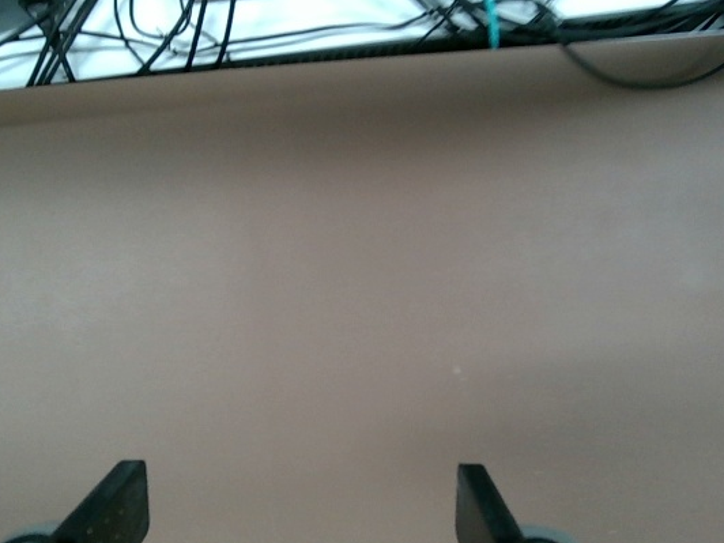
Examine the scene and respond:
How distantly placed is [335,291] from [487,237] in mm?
175

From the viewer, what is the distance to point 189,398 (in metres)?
0.538

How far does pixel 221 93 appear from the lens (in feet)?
1.866

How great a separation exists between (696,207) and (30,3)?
2.492 ft

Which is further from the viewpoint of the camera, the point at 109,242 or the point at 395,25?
the point at 395,25

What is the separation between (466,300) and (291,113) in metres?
0.275

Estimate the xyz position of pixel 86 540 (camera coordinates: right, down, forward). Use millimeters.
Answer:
(-60, 59, 111)

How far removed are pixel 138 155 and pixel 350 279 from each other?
0.864 ft

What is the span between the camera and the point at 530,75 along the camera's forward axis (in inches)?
23.44

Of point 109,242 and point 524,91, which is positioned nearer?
point 109,242

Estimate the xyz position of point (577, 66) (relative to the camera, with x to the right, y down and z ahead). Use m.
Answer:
(0.241, -0.230, 0.600)

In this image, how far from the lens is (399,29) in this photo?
591mm

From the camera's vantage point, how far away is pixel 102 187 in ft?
1.806

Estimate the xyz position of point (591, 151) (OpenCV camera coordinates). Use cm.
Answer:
(25.3, -13.2, 59.3)

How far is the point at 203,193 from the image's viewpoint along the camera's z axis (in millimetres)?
558

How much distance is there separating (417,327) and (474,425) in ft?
0.392

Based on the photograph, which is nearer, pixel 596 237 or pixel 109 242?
pixel 109 242

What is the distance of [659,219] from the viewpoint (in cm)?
59.1

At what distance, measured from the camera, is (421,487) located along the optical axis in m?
0.547

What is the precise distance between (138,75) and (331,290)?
0.315 meters

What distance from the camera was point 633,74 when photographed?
0.604 metres
